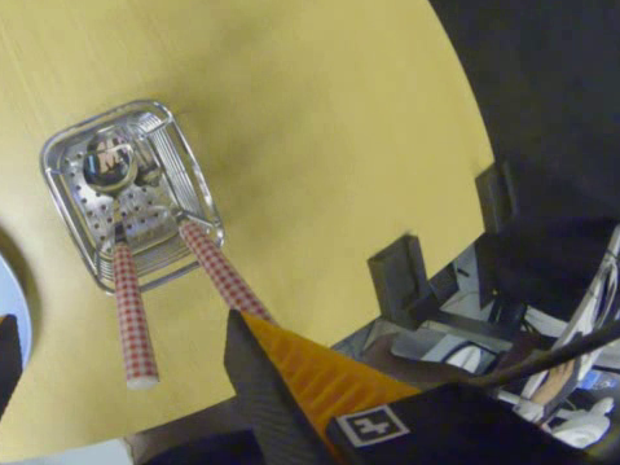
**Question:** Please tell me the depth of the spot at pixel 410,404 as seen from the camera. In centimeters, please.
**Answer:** 9.6 centimeters

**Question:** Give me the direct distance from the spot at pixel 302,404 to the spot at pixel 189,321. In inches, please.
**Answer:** 10.0 inches

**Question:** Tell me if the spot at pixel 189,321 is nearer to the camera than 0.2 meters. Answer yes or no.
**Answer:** no

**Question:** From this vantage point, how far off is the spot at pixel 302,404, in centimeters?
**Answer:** 10.2 centimeters

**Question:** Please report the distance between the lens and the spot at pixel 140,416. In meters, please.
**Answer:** 0.331 meters

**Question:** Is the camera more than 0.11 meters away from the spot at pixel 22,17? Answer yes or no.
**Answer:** yes

